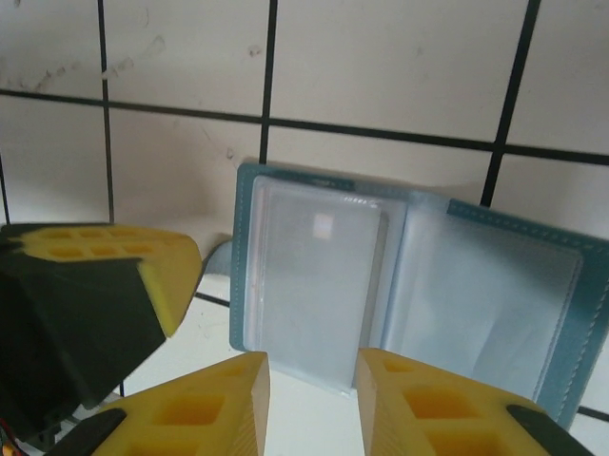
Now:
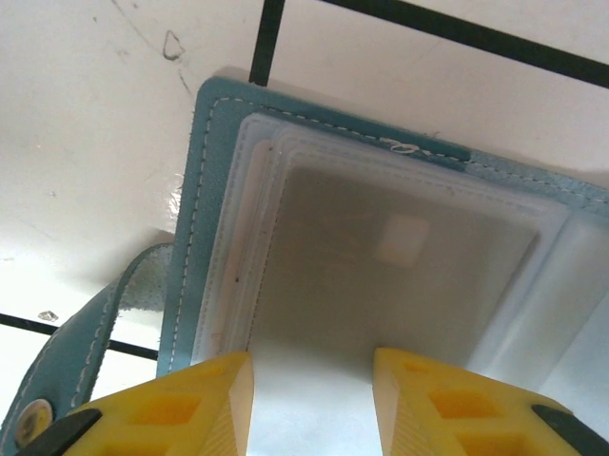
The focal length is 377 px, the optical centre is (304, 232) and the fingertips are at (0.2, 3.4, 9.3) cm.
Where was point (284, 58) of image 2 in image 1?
[271, 150]
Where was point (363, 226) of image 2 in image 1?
[305, 221]
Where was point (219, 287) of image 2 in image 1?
[250, 258]
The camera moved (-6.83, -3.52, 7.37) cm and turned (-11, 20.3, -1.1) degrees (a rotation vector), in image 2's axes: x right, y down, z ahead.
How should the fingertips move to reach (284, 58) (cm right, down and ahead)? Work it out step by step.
Match in image 1: (271, 150)
Lens distortion: small
With the camera's turn undone = (271, 150) rotated by (11, -20.3, 1.1) degrees = (120, 53)
Parallax in x = 120 - 284 = -164 px
Pixels from centre = 120 - 304 = -184 px
Depth = (focal length * move right - pixels from centre * move ahead) / parallax = (377 * (-6.83) - (-184) * 7.37) / (-164) = (-2574.91 - (-1356.08)) / (-164) = -1218.83 / (-164) = 7.4 cm
Right of the camera = (x - centre x) * depth / focal length = (284 - 304) * 7.4 / 377 = -0.4 cm
Down from the camera = (y - centre y) * depth / focal length = (58 - 232) * 7.4 / 377 = -3.4 cm
Offset = (right, down, depth) - fingertips = (-0.4, -3.4, 7.4) - (0.2, 3.4, 9.3) = (-0.6, -6.8, -1.9) cm
Between the fingers? no
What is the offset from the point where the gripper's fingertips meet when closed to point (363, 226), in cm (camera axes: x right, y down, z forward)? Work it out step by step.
Match in image 1: (305, 221)
Lens distortion: small
With the camera's turn undone = (305, 221) rotated by (11, -20.3, 1.1) degrees = (164, 142)
Parallax in x = 164 - 363 = -199 px
Pixels from centre = 164 - 304 = -140 px
Depth = (focal length * move right - pixels from centre * move ahead) / parallax = (377 * (-6.83) - (-140) * 7.37) / (-199) = (-2574.91 - (-1031.8)) / (-199) = -1543.11 / (-199) = 7.8 cm
Right of the camera = (x - centre x) * depth / focal length = (363 - 304) * 7.8 / 377 = 1.2 cm
Down from the camera = (y - centre y) * depth / focal length = (226 - 232) * 7.8 / 377 = -0.1 cm
Offset = (right, down, depth) - fingertips = (1.2, -0.1, 7.8) - (0.2, 3.4, 9.3) = (1.0, -3.5, -1.5) cm
Between the fingers? no
